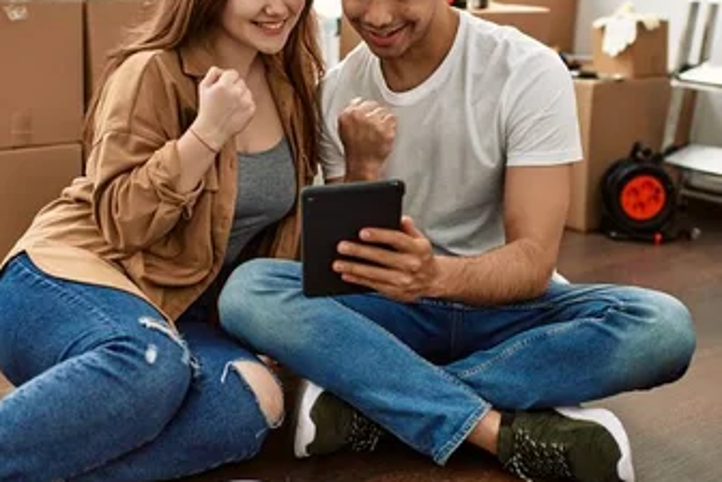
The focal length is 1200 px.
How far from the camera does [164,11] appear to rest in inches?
70.6

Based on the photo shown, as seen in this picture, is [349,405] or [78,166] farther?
[78,166]

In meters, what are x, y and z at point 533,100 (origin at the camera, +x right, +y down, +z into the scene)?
(0.26, -0.21, 1.78)

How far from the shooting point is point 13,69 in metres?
2.67

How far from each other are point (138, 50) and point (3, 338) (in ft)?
1.50

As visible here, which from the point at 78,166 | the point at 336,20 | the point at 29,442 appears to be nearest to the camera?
the point at 29,442

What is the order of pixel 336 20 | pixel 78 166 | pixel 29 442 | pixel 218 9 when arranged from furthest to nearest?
pixel 336 20, pixel 78 166, pixel 218 9, pixel 29 442

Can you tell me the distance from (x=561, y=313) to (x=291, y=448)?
1.55 feet

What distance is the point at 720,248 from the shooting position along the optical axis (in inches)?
130

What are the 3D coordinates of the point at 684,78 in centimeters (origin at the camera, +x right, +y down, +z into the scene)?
(96, -48, 352)

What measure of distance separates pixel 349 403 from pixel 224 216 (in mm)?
336

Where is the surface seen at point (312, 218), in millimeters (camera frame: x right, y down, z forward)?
(-64, -30, 1609)

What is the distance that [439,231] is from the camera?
188 cm

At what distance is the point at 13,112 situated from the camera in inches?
105

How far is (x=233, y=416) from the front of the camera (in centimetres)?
174

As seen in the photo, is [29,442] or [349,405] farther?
[349,405]

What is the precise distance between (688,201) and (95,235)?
2.48m

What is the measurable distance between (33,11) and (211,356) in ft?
3.97

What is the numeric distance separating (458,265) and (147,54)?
0.54m

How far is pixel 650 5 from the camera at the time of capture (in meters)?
3.97

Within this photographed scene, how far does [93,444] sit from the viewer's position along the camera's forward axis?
158cm

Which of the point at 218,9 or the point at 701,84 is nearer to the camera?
the point at 218,9

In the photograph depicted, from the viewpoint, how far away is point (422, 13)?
68.3 inches
